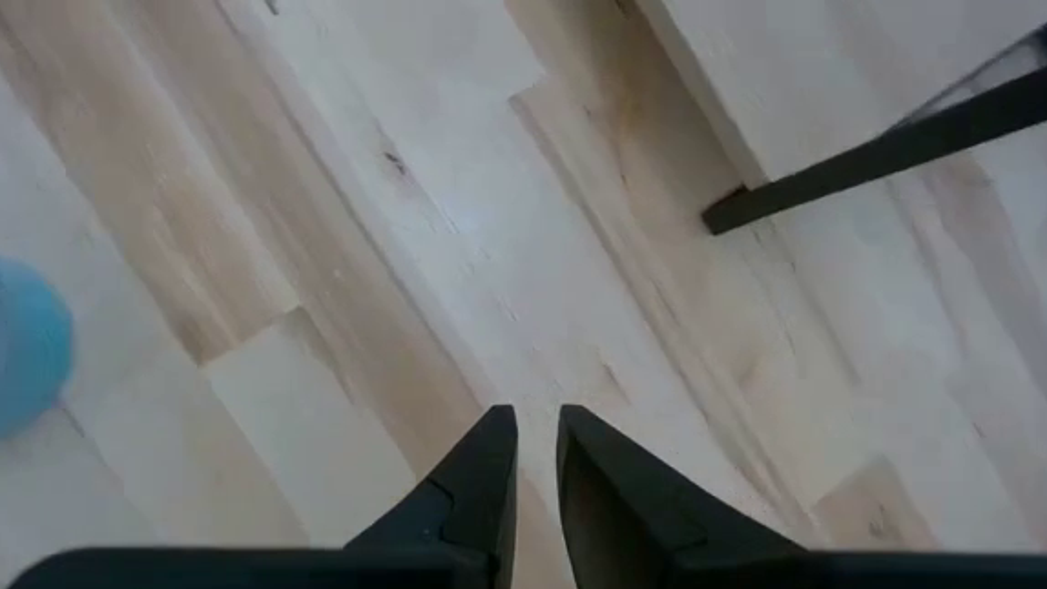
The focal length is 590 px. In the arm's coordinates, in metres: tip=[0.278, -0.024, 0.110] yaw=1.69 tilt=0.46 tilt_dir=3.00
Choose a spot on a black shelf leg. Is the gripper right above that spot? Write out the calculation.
Black shelf leg: pixel (876, 154)
Spot straight below the gripper: (473, 406)
Error right in the picture ≈ 0.099 m
Error up in the picture ≈ 0.071 m
Picture right, in the arm's axes = (cos(yaw), sin(yaw)) = (cos(1.69), sin(1.69)) = (-0.119, 0.993)
Picture up, in the arm's axes = (-sin(yaw), cos(yaw)) = (-0.993, -0.119)
Move = error right × picture right + error up × picture up = 0.099 × (-0.119, 0.993) + 0.071 × (-0.993, -0.119) = (-0.082, 0.090) m
Target = tip + move = (0.278, -0.024) + (-0.082, 0.090) = (0.196, 0.066) m
Length of the move = √((-0.082)² + 0.090²) = 0.122 m
Lined up (within 0.02 m)? 0.122 ≥ 0.02, so no
